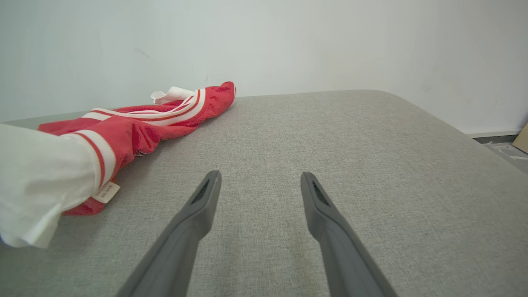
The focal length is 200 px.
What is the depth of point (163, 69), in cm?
56.8
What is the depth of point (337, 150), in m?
0.242
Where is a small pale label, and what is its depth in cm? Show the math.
Location: (106, 191)
Edge pixels: (98, 200), (116, 184)
Apparent size = sqrt((116 - 98)^2 + (200 - 184)^2) = 24 px
Physical size ≈ 2.1 cm
Distance from the camera = focal length * physical size / apparent size = 200 * 2.1 / 24 = 17.5 cm
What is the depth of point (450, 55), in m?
0.612
